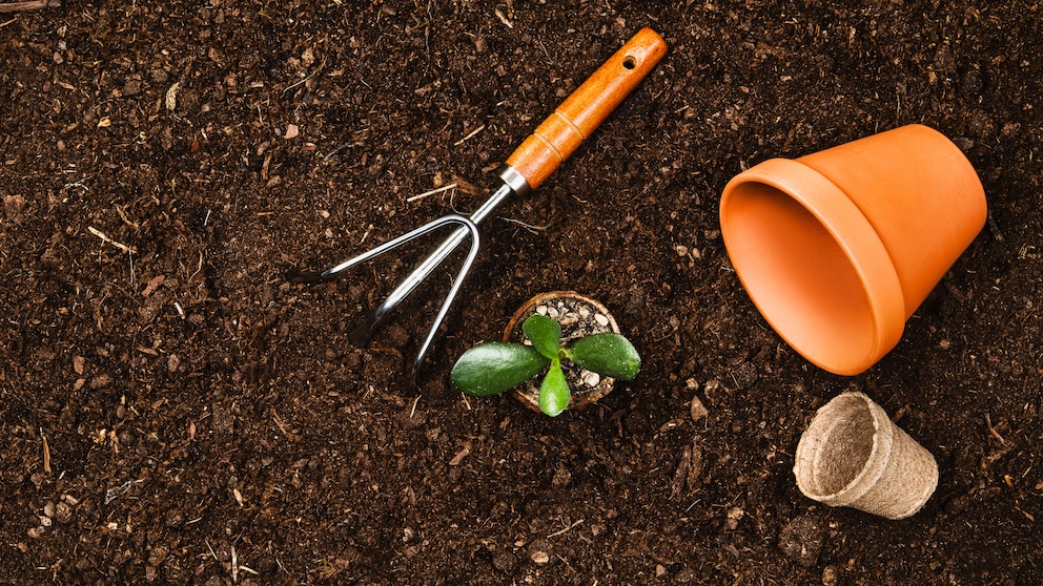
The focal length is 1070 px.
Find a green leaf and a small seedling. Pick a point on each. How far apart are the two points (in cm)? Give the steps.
Green leaf: pixel (496, 368), depth ≈ 60.5 cm
Small seedling: pixel (540, 356), depth ≈ 62.0 cm
Offset across the image ≈ 2.6 cm
Depth offset = 62.0 - 60.5 = 1.5 cm
Total distance = √(offset across the image² + depth offset²) = √(2.6² + 1.5²) = 3.0 cm
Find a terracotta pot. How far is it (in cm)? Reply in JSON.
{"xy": [851, 238], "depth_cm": 52.4}
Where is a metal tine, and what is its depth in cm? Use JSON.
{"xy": [417, 277], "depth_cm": 60.8}
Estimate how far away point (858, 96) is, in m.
0.65
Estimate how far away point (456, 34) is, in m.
0.66
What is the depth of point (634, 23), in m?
0.66
